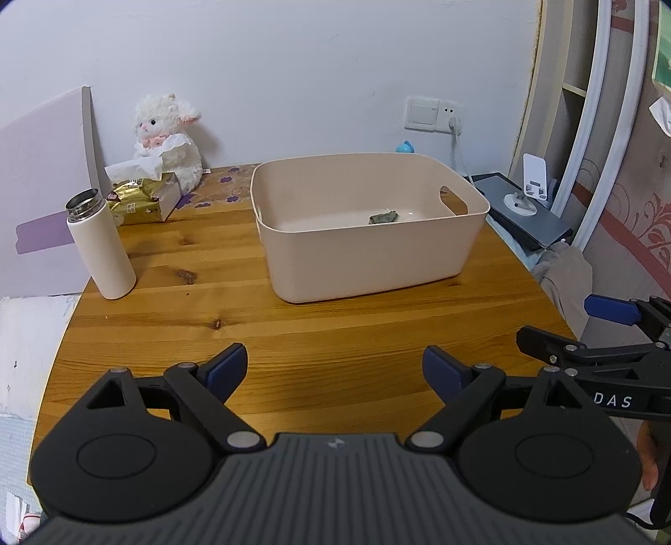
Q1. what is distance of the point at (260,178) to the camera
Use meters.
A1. 0.434 meters

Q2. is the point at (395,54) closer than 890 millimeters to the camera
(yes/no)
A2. Yes

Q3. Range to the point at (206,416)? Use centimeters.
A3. 6.7 centimeters

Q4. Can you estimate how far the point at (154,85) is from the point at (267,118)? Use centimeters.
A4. 29.3 centimeters

